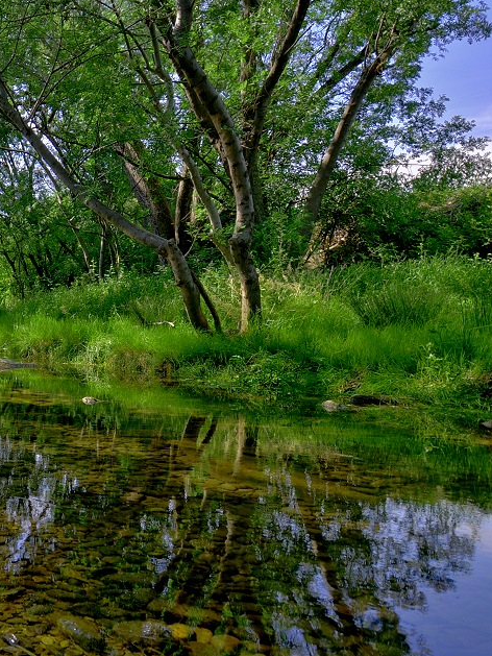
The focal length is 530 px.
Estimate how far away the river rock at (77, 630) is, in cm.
184.6
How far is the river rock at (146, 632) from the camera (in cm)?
184.3
